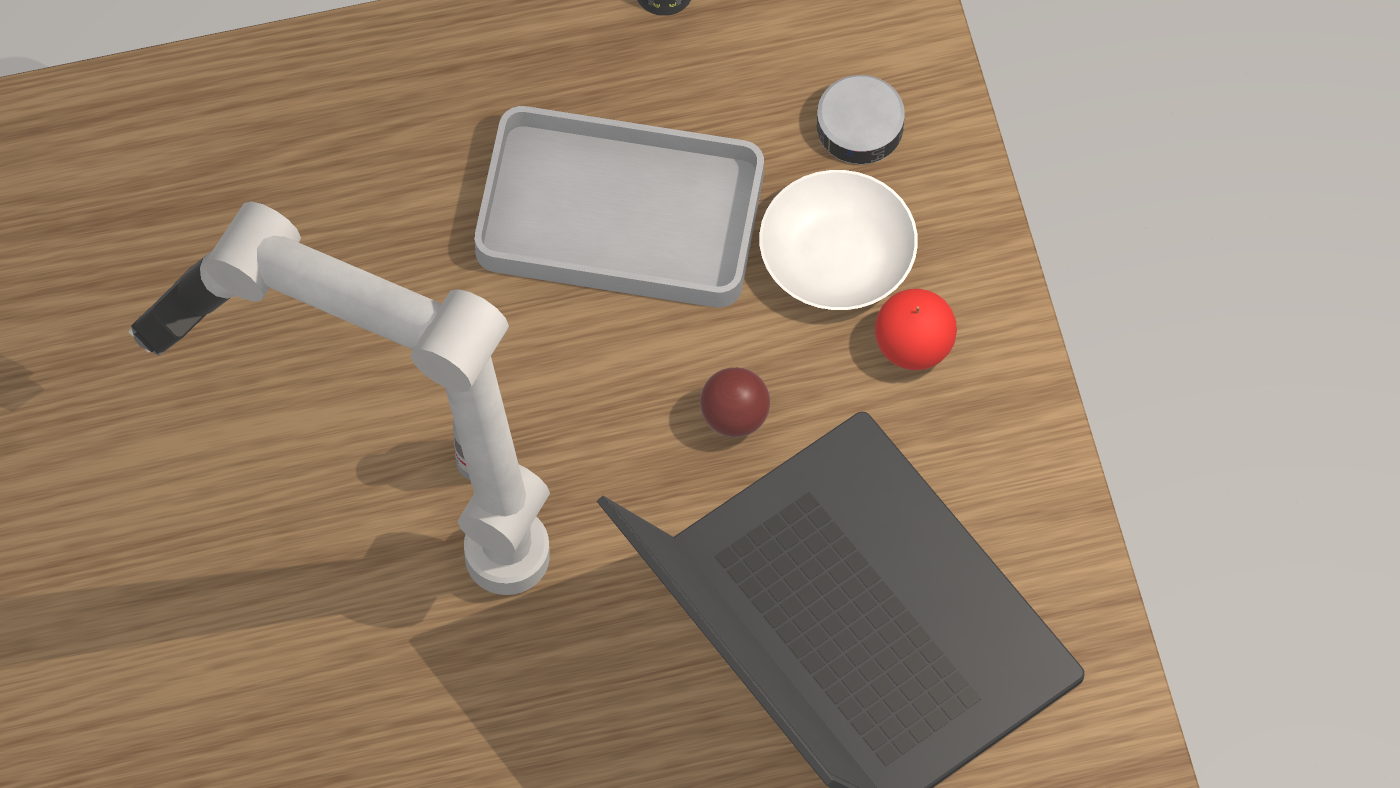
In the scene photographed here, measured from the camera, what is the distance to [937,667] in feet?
15.227

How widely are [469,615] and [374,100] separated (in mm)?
560

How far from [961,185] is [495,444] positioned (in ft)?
2.162

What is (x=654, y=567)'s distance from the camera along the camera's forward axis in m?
4.475

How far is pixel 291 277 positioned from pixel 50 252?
1.704 feet

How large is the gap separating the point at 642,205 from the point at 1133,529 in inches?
43.65

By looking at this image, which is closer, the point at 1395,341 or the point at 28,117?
the point at 28,117

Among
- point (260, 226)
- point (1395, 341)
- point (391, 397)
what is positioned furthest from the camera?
point (1395, 341)

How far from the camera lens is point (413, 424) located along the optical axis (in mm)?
4762

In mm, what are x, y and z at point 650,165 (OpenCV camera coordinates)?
(-48, -223, 4882)

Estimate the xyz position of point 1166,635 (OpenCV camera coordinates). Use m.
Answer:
(0.531, 0.275, 5.703)

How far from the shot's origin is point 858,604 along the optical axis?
4669mm

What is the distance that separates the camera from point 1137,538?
18.885 feet

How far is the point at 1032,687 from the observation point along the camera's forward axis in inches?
182.44

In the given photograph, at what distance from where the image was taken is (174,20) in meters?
6.050

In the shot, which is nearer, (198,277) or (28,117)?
(198,277)

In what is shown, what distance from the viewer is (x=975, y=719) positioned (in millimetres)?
4620
